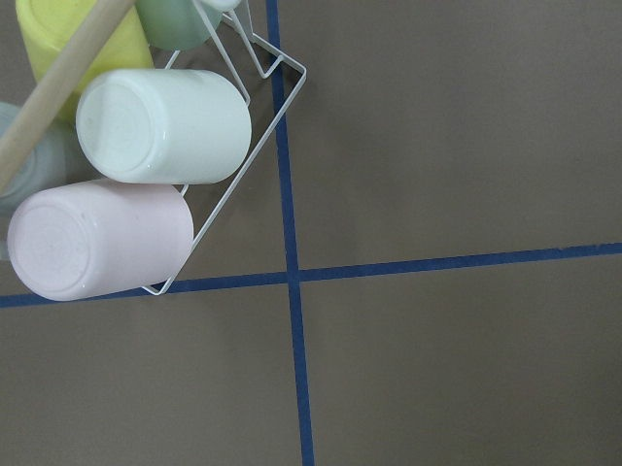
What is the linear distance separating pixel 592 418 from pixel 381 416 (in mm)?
183

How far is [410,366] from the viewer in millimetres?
385

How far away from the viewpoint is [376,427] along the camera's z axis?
1.253ft

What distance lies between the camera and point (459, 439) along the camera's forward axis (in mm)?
383

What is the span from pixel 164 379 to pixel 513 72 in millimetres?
404

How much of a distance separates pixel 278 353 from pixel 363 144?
0.640ft

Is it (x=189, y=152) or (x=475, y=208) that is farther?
(x=475, y=208)

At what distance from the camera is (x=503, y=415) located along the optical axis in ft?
1.263

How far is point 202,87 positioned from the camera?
10.54 inches

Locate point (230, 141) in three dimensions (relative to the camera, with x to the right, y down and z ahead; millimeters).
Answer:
(-51, -59, 284)

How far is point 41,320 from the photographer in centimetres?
37.9

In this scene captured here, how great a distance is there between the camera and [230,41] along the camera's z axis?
0.396 meters

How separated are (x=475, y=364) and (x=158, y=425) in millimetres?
273

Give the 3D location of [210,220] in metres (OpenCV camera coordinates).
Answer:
(-0.085, -0.013, 0.381)

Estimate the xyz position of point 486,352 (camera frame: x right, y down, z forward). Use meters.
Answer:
(0.150, 0.101, 0.387)

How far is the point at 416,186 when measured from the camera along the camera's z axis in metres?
0.394

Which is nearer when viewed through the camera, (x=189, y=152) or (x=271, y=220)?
(x=189, y=152)

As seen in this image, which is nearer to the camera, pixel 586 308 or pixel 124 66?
pixel 124 66

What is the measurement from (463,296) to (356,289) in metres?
0.092

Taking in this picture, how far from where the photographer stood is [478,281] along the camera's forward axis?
1.282 feet

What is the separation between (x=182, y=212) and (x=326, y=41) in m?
0.214
